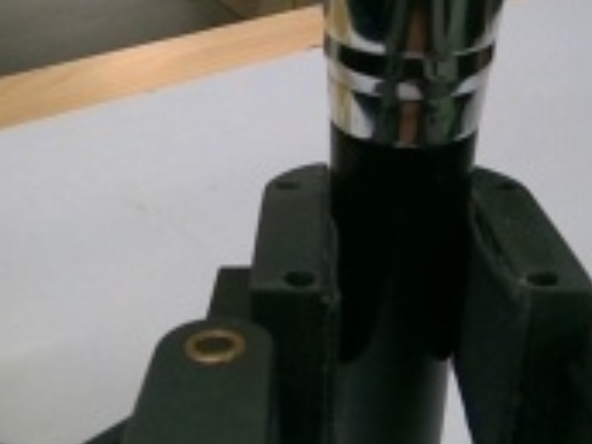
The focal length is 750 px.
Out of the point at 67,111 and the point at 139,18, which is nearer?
the point at 67,111

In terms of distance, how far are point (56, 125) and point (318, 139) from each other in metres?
0.142

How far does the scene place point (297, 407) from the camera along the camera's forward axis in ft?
0.264

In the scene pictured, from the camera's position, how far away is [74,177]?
1.216ft

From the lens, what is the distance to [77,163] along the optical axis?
1.243 ft

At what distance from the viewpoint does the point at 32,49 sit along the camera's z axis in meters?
1.730

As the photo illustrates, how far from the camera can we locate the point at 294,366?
79mm

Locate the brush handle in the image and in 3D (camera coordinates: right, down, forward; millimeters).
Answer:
(394, 359), at (13, 17, 96)

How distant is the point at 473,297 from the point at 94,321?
23.3cm

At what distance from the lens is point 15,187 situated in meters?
0.362

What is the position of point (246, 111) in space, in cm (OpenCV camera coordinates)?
(-2.8, -6.3, 42.5)

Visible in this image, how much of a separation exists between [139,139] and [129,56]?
0.451 ft

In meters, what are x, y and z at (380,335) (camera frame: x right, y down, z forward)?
(0.011, 0.014, 0.095)

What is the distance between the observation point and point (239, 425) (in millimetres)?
62

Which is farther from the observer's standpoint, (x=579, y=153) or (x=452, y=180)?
(x=579, y=153)

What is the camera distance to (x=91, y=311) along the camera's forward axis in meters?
0.303

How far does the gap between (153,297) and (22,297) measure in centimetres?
5.3

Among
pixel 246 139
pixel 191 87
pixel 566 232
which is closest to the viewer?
pixel 566 232
